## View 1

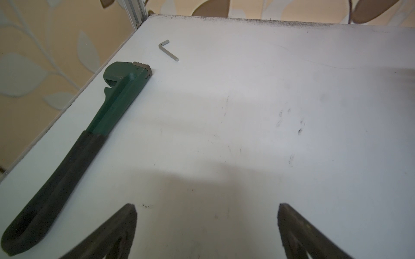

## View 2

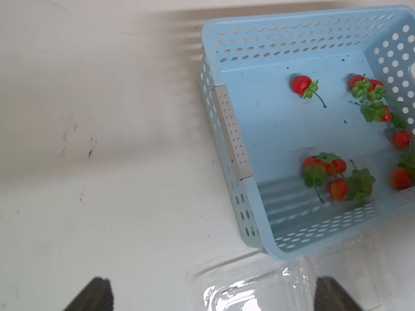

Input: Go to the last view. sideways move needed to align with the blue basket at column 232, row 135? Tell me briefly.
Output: Just about 1.5 cm to the right.
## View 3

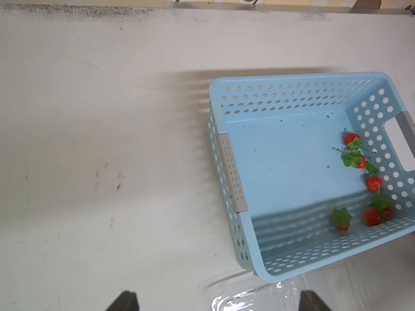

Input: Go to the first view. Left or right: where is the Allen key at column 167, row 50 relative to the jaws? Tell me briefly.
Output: Looks like left.
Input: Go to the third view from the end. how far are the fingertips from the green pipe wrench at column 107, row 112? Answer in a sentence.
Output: I estimate 16.4 cm.
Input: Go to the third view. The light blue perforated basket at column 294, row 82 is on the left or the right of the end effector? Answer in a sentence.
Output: It's right for the light blue perforated basket at column 294, row 82.
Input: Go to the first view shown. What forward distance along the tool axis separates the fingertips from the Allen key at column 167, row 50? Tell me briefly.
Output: 24.8 cm more.
